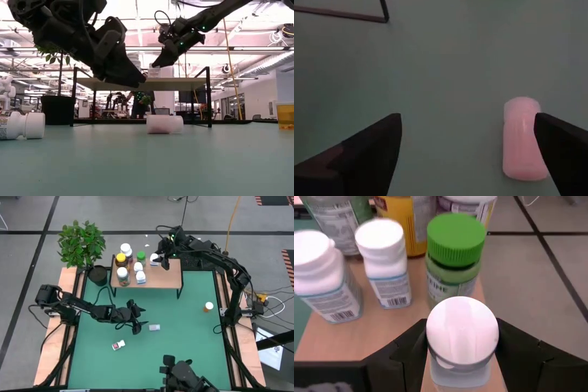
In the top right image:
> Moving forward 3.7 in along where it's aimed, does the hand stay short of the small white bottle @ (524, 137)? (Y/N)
N
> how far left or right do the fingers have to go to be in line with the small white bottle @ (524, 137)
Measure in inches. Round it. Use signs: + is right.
+2
